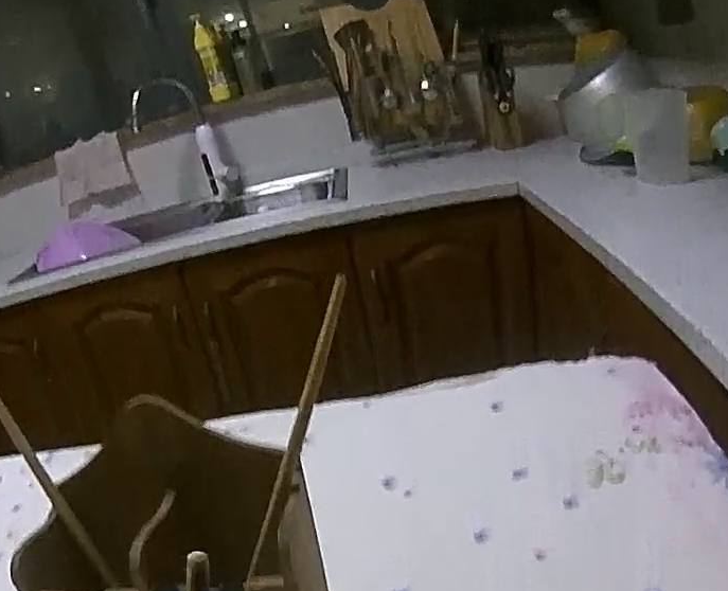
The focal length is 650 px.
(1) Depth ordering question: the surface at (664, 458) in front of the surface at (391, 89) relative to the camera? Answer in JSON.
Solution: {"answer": true}
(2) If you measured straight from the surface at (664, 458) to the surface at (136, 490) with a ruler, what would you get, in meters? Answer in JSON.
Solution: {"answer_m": 0.39}
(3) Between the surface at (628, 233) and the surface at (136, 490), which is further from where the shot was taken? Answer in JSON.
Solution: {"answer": "surface at (628, 233)"}
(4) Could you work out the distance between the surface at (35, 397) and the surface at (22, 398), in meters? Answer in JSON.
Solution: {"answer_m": 0.04}
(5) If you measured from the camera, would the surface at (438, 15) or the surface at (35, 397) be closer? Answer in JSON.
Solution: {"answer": "surface at (35, 397)"}
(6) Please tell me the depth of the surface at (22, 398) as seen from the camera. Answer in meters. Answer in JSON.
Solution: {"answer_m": 1.39}
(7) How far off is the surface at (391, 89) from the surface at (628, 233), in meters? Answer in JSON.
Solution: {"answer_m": 0.87}
